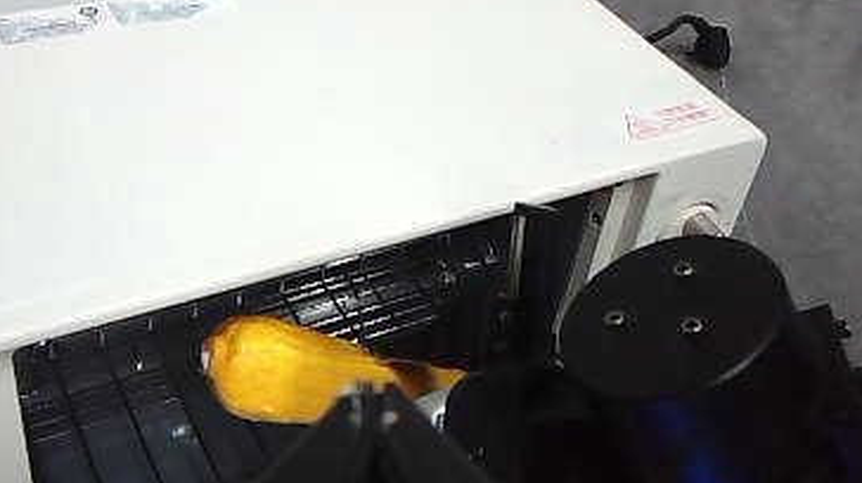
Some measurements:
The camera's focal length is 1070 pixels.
Query: How far laterally do the gripper fingers have to travel to be aligned with the spot located at (278, 368)? A rough figure will do. Answer in a sentence.
Result: That's 4 centimeters to the left.
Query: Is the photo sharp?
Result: No, it looks somewhat soft and blurry.
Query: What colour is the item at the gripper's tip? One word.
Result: Yellow
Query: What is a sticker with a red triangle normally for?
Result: Warning of a hazard
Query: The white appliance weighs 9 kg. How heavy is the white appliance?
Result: 9 kg
